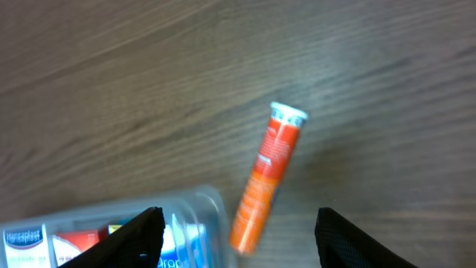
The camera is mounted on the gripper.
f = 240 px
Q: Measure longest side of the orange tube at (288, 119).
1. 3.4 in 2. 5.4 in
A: 2. 5.4 in
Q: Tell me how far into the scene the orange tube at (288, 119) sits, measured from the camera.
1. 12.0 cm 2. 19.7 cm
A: 2. 19.7 cm
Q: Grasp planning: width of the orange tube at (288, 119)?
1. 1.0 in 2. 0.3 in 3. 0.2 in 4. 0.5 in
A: 1. 1.0 in
